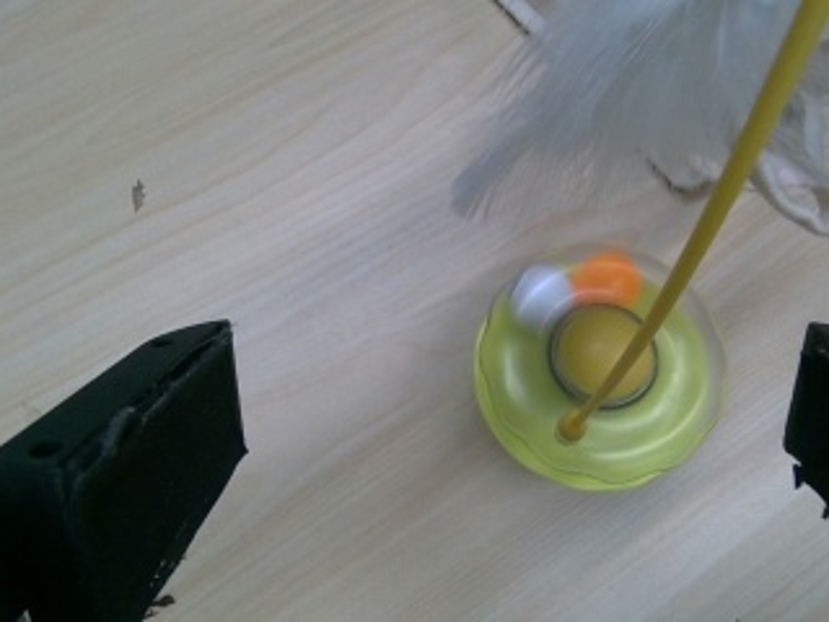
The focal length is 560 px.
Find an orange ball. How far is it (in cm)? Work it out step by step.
Location: (607, 281)
Opposite edges: (571, 279), (641, 279)
Size in pixels = 641 - 571 = 70 px
True size: about 2.6 cm
Depth = focal length * true size / size in pixels = 560 * 2.6 / 70 = 20.8 cm
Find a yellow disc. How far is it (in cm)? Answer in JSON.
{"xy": [597, 330], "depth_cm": 19.6}
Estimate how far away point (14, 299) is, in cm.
25.1
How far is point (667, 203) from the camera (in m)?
0.270
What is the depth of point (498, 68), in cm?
28.8
